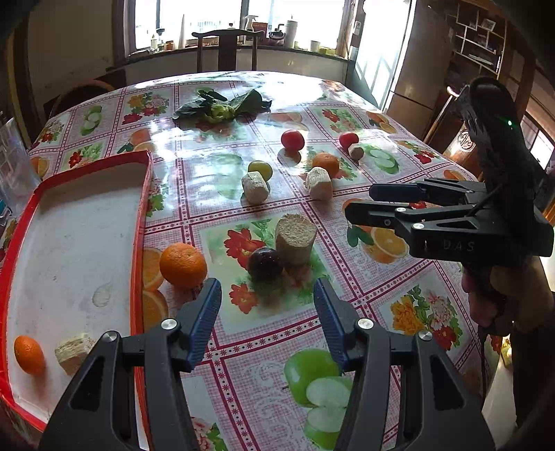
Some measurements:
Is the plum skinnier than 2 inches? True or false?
True
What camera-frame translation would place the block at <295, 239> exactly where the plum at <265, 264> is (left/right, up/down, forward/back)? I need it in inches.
0.9 inches to the left, 0.7 inches down, 0.4 inches back
